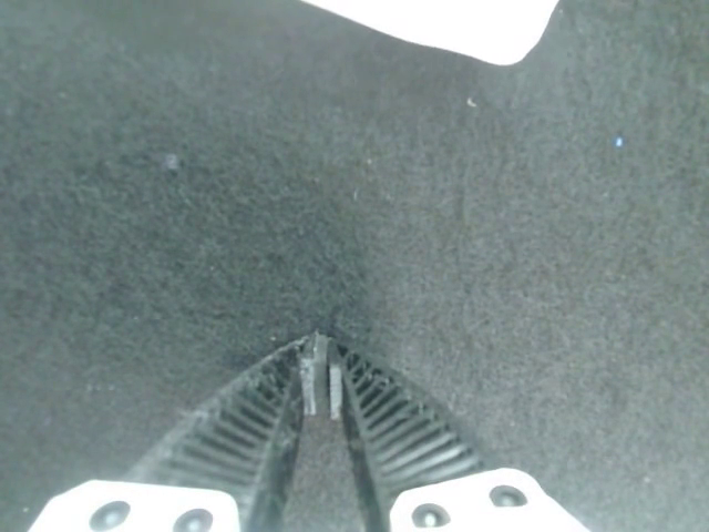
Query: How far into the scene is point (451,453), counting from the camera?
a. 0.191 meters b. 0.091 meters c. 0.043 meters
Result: b
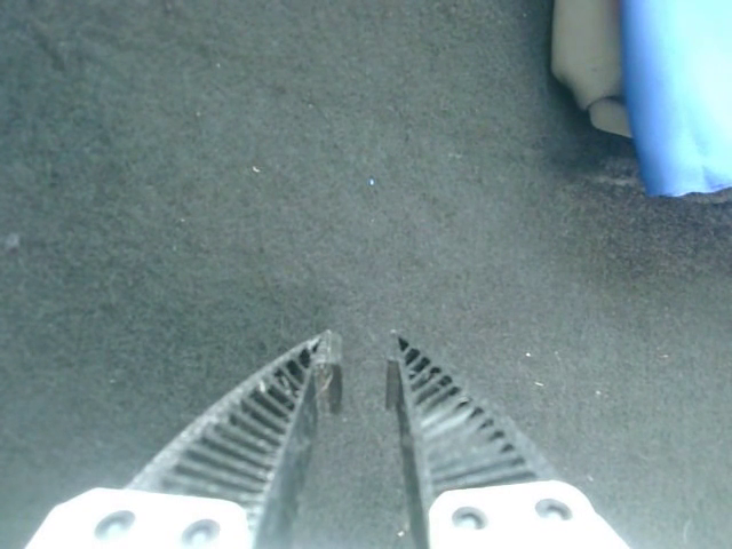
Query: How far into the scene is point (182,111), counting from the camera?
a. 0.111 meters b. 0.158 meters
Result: b
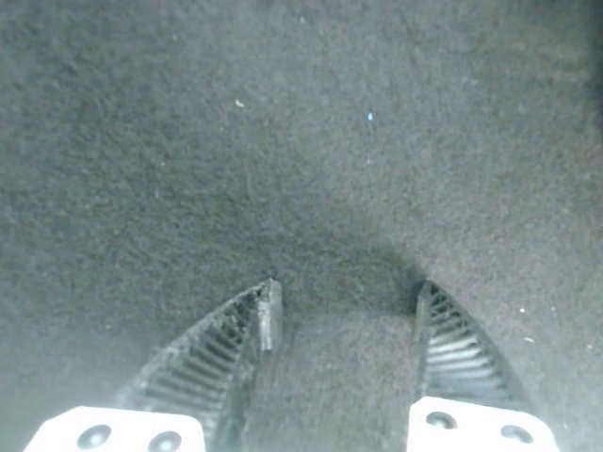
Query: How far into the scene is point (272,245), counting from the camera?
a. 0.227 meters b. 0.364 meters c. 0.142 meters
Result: c
